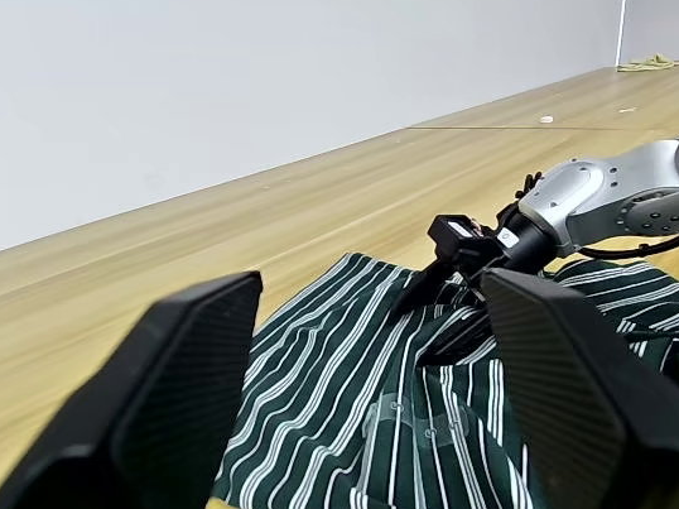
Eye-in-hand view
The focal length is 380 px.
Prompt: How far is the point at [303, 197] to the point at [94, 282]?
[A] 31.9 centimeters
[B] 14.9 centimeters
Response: A

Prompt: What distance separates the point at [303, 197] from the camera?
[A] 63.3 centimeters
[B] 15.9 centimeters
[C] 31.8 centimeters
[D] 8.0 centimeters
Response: A

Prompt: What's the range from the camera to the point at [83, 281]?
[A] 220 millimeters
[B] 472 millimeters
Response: B

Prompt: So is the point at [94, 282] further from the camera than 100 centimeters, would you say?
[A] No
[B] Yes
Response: A

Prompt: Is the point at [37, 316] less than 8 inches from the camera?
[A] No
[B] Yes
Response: A

